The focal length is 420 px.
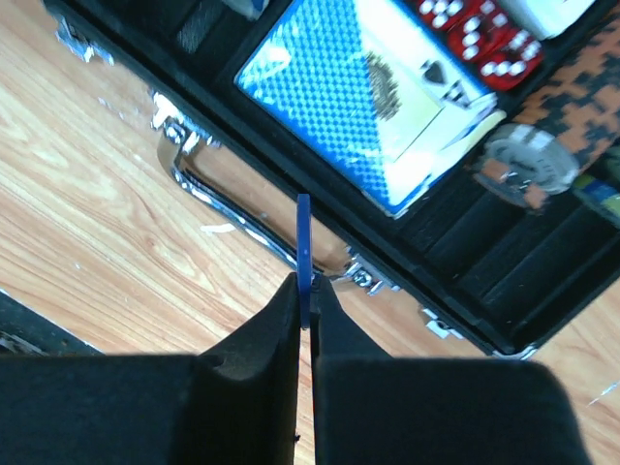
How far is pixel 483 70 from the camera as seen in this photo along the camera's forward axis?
16.9 cm

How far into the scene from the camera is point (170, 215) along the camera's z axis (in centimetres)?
21.5

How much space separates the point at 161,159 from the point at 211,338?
0.104m

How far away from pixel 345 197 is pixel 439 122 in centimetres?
5.0

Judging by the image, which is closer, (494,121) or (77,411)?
(77,411)

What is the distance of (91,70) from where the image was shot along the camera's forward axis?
190 mm

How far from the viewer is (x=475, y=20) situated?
16.0 centimetres

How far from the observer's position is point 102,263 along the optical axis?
0.730ft

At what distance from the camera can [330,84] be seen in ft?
0.548

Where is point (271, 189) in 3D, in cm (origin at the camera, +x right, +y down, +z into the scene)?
(-1.9, -2.2, 21.1)

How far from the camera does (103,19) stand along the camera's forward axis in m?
0.147

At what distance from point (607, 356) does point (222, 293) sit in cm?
24.2

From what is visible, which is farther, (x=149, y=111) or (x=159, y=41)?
(x=149, y=111)

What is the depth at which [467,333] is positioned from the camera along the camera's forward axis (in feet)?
0.665

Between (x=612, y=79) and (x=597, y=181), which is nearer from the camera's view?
(x=612, y=79)

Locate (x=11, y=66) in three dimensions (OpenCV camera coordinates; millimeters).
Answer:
(-133, -74, 189)

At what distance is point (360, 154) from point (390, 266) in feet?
0.173

